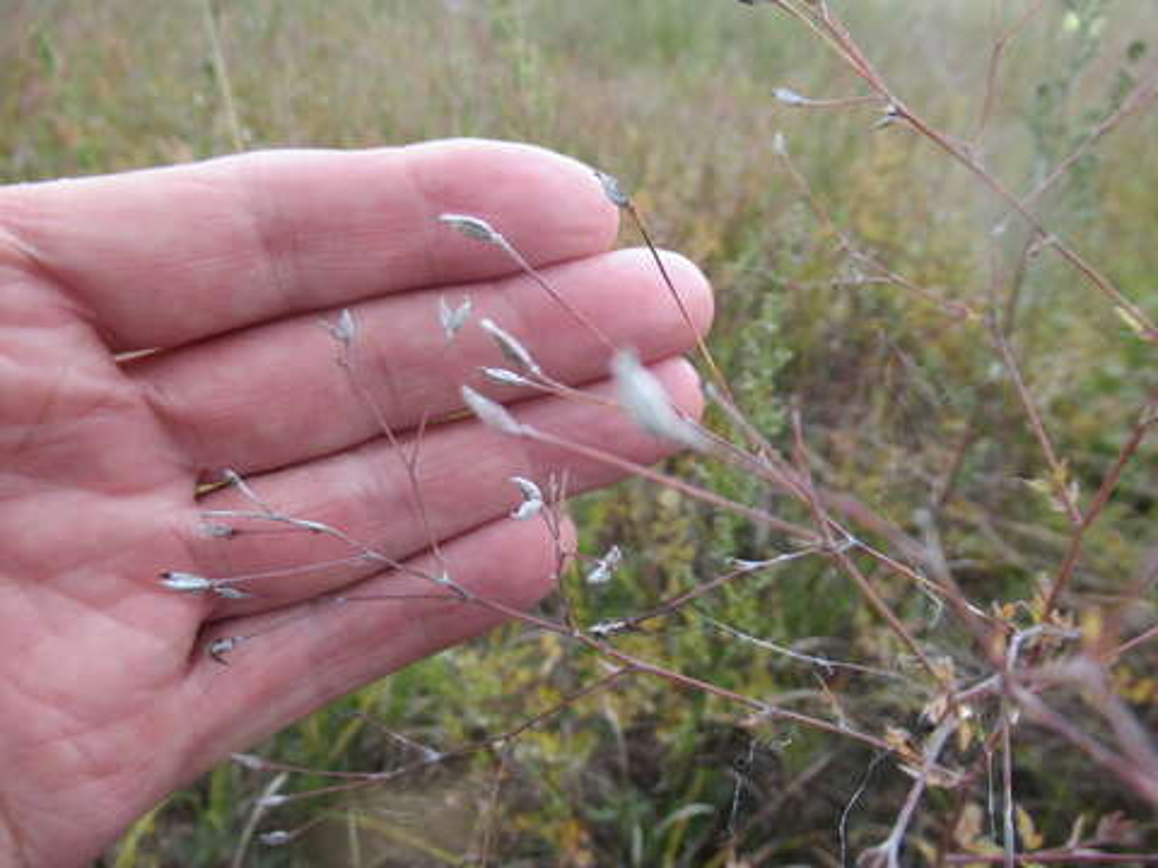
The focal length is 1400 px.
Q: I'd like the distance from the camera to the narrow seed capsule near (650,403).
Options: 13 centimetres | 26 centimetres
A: 13 centimetres
